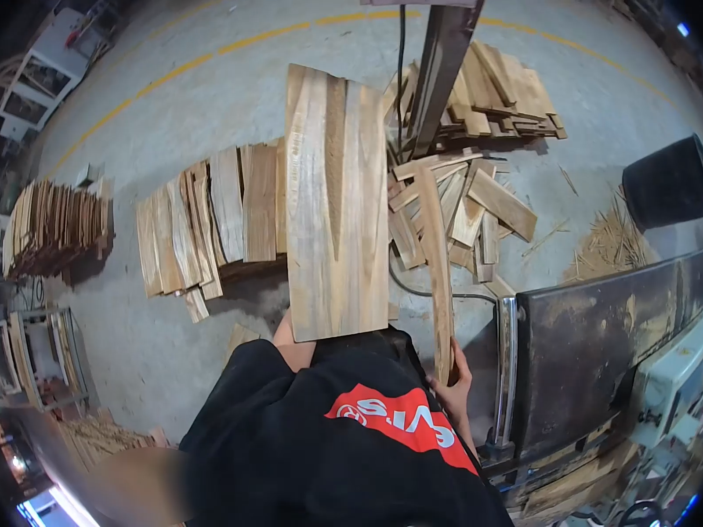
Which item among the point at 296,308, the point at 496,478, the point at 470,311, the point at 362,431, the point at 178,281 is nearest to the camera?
the point at 362,431

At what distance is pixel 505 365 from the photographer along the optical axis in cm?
52.2

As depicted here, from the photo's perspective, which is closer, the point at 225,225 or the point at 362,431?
the point at 362,431

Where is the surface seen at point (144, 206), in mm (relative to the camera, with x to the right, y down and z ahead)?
(-1028, -292, 1036)

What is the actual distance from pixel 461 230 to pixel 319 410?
4.091 feet

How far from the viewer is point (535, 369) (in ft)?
1.617

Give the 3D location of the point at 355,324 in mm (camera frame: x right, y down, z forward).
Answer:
(7, 107, 463)

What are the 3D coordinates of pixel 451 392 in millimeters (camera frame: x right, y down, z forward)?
(203, 260, 475)

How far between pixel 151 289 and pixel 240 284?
563 millimetres

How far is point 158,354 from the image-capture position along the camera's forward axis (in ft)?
4.719

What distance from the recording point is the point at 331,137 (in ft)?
1.497

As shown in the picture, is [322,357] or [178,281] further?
[178,281]

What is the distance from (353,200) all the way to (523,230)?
1312mm

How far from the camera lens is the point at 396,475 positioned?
0.175 m

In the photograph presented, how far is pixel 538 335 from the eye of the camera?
500 mm

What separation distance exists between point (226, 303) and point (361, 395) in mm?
1393

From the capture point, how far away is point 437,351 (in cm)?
48.1

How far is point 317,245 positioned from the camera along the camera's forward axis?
1.414 ft

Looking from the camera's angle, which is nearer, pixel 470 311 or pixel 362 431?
pixel 362 431

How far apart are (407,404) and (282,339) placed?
0.704ft

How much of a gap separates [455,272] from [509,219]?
0.441m

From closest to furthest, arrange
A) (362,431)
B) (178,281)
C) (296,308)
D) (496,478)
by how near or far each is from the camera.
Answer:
1. (362,431)
2. (296,308)
3. (496,478)
4. (178,281)

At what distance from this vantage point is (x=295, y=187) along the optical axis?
16.13 inches
